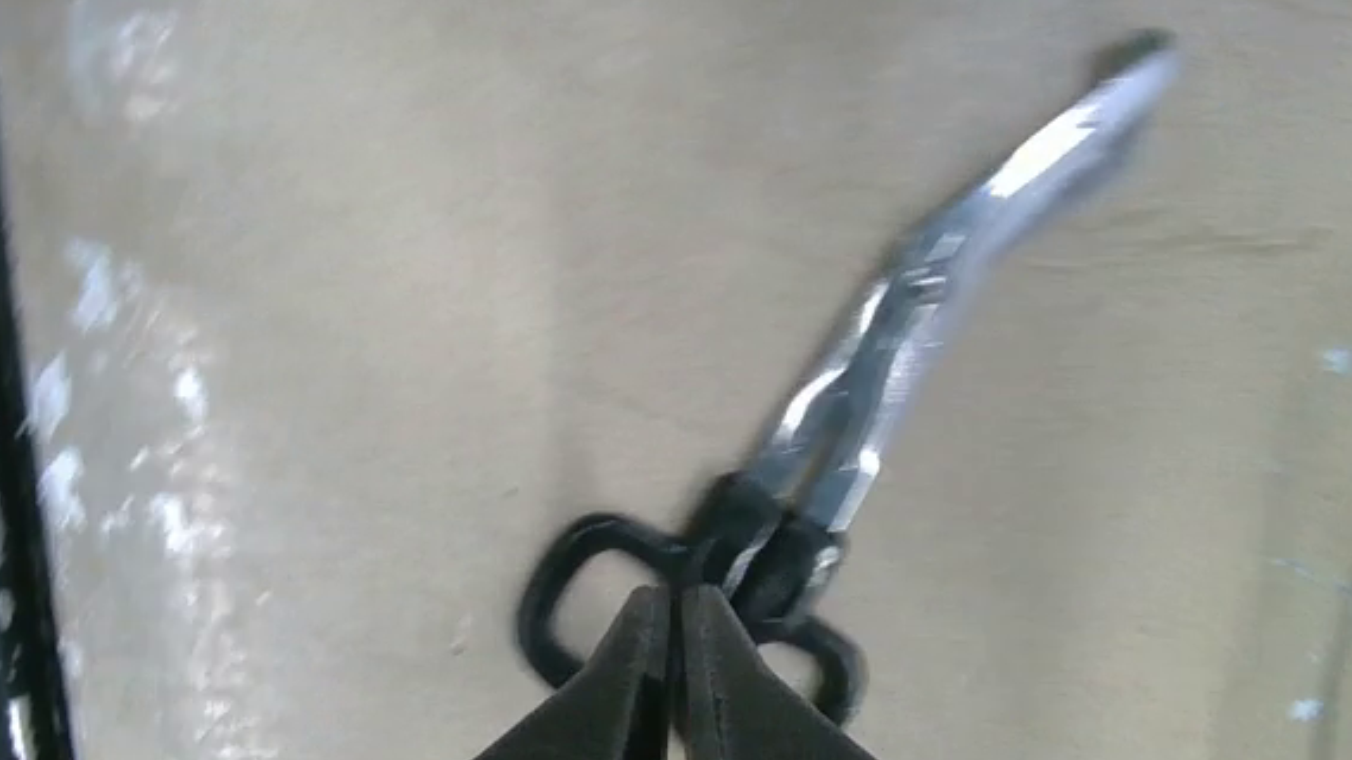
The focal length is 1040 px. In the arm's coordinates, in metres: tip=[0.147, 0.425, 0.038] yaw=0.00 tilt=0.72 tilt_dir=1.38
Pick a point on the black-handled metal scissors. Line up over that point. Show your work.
Black-handled metal scissors: at (754, 547)
Spot straight below the gripper: (651, 558)
Offset right in the image ~ 0.018 m
Offset up in the image ~ 0.001 m
Image right, in the arm's axes = (cos(yaw), sin(yaw)) = (cos(0.00), sin(0.00)) = (1.000, 0.000)
Image up, in the arm's axes = (-sin(yaw), cos(yaw)) = (0.000, 1.000)
Move = offset right * image right + offset up * image up = 0.018 * (1.000, 0.000) + 0.001 * (0.000, 1.000) = (0.018, 0.001) m
New position = tip + move = (0.147, 0.425) + (0.018, 0.001) = (0.165, 0.426) m
Length of the move = sqrt(0.018**2 + 0.001**2) = 0.018 m
Lined up already (within 0.02 m)? 0.018 < 0.02, so yes
